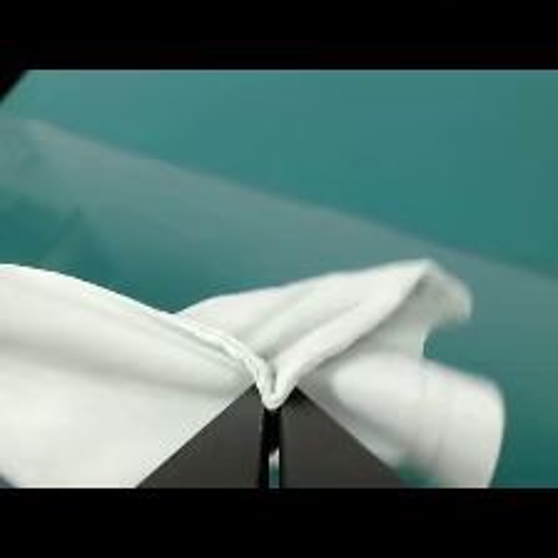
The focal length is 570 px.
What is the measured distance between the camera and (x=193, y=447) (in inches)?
4.79

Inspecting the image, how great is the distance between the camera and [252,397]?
0.501ft

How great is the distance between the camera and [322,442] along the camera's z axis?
0.12 metres

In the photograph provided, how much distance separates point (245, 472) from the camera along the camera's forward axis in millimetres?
109

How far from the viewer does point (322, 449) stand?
0.12 meters

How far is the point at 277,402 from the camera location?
0.15 metres

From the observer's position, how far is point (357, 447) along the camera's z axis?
12.2cm

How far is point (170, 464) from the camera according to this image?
0.11 meters
